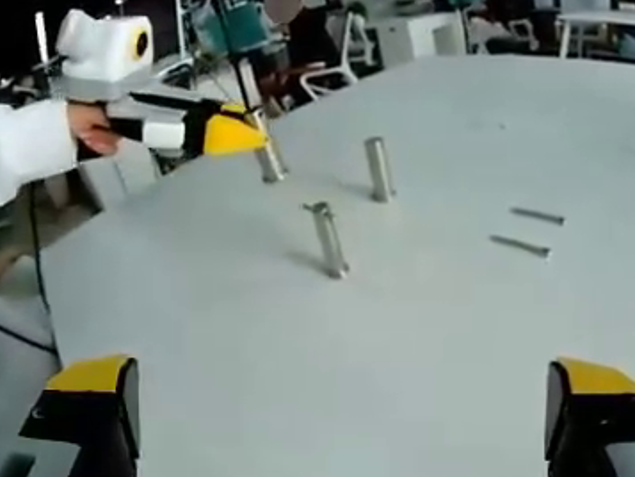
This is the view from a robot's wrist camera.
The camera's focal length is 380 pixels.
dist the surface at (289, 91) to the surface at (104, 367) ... 237.6 cm.
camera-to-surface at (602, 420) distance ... 6.1 cm.
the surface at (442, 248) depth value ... 30.1 cm.
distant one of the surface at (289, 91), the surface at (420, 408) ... The surface at (289, 91).
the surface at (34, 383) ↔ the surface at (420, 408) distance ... 31.7 cm.
